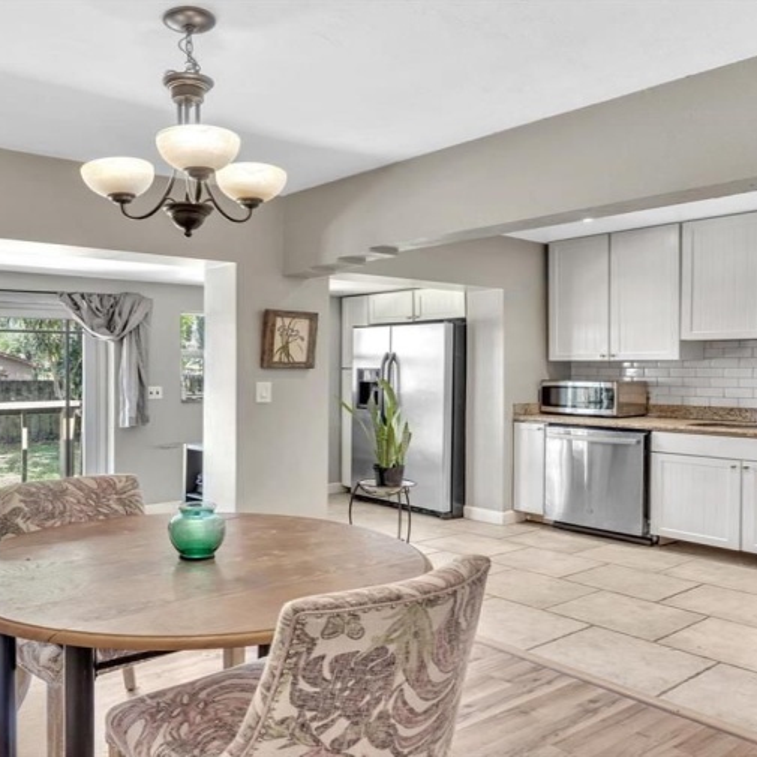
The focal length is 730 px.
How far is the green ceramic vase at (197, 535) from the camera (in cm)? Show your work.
Endpoints: (167, 530), (226, 530)
Real size ~ 14.9 cm
Size in pixels = 226 - 167 = 59 px
Distance from the camera = focal length * real size / size in pixels = 730 * 14.9 / 59 = 184.4 cm
